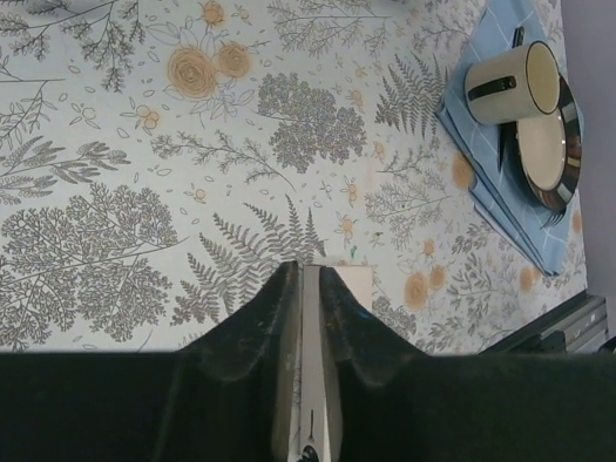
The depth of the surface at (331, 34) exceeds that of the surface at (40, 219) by 0.16 m.
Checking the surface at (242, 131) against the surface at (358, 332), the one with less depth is the surface at (358, 332).
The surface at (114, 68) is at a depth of 0.31 m.
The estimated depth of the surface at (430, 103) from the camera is 0.54 m.
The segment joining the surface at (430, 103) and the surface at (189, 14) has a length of 0.30 m.
